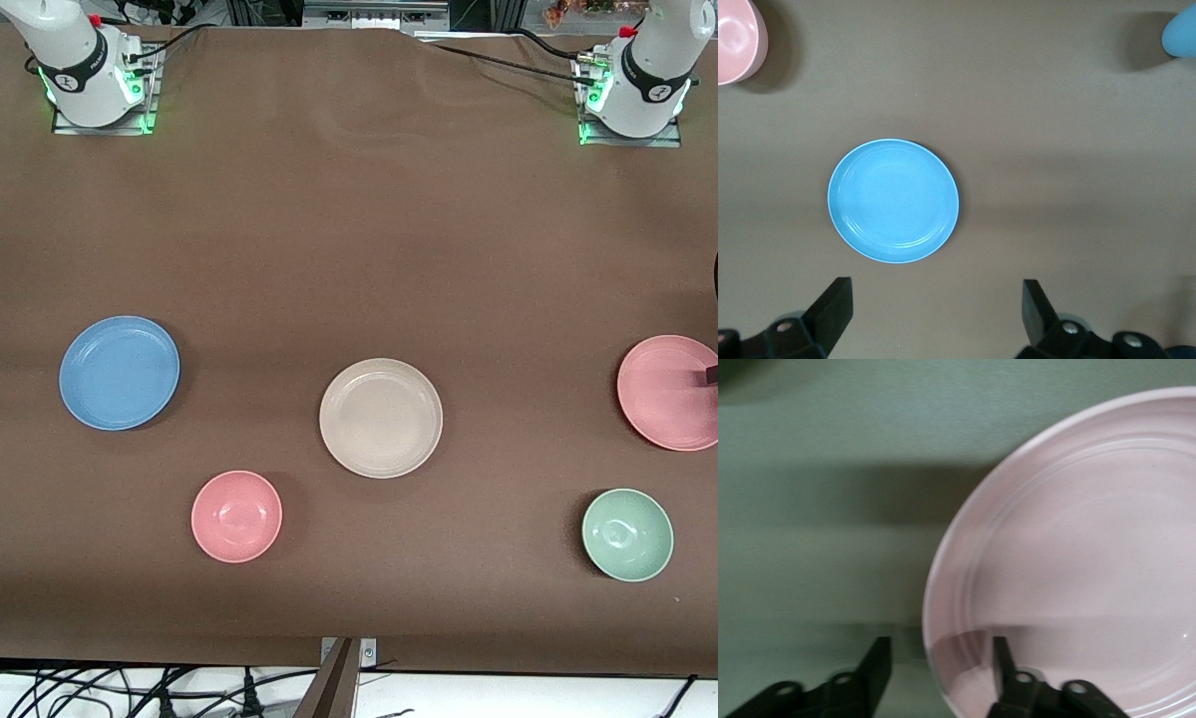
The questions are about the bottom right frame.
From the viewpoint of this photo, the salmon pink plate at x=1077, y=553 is 140 mm away.
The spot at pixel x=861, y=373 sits 117 mm from the camera.
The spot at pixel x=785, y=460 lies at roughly 127 mm from the camera.
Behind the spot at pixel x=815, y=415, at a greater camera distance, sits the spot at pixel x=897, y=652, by 38 mm.
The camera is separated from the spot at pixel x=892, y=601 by 149 mm.
